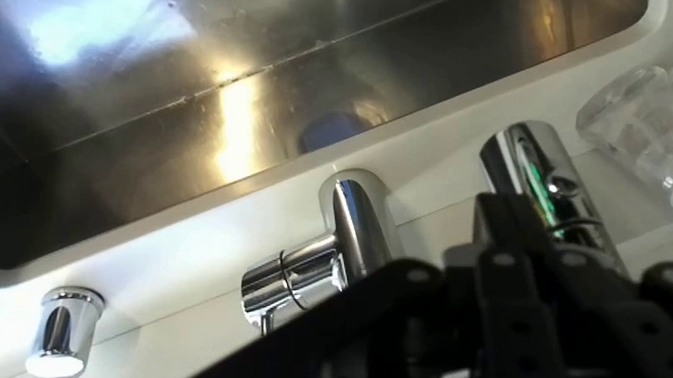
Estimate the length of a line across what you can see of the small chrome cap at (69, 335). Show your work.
Real size ≈ 4.1 cm
Edges: (38, 327), (92, 341)
Size in pixels = √((92 - 38)² + (341 - 327)²) = 56 px
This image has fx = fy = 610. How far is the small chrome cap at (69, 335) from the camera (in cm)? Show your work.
Distance from the camera = focal length × real size / size in pixels = 610 × 4.1 / 56 = 44.7 cm
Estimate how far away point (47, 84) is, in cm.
55.3
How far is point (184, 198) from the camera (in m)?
0.552
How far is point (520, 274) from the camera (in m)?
0.122
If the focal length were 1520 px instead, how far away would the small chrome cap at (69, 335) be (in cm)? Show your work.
Distance from the camera = focal length × real size / size in pixels = 1520 × 4.1 / 56 = 111.3 cm
